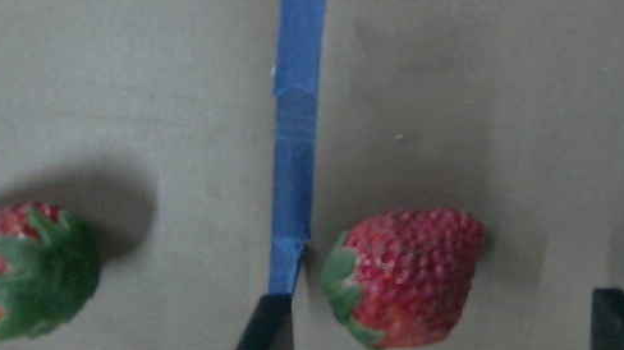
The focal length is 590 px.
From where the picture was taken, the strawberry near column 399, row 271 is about 13 centimeters away.
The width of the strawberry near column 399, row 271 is 3 centimeters.
